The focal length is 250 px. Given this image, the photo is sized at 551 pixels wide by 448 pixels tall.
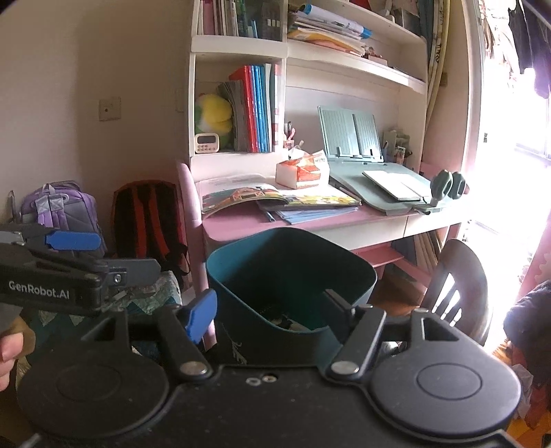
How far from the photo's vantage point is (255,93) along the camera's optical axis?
2.313ft

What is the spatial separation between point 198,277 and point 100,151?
2.158 ft

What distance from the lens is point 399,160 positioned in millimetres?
1147

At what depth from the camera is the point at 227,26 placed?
601 mm

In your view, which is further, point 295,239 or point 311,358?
point 295,239

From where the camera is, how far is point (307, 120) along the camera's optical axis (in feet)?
3.304

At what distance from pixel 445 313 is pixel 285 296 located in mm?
361

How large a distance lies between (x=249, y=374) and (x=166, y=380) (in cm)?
2.0

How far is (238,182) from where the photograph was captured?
27.32 inches

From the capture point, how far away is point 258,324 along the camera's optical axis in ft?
0.969

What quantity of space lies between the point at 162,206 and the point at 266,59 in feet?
2.089

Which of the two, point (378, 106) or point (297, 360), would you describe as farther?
point (378, 106)

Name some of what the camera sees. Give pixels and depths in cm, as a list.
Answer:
- dark teal plastic trash bin [289, 276]: 52.7 cm

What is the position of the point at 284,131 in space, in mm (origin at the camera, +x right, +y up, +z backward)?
(48, 346, -820)

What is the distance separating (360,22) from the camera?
2.656 ft

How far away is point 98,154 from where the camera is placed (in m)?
0.777

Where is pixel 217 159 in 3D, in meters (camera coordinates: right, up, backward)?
(-0.162, 0.232, -0.764)

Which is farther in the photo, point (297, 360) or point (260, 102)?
point (260, 102)
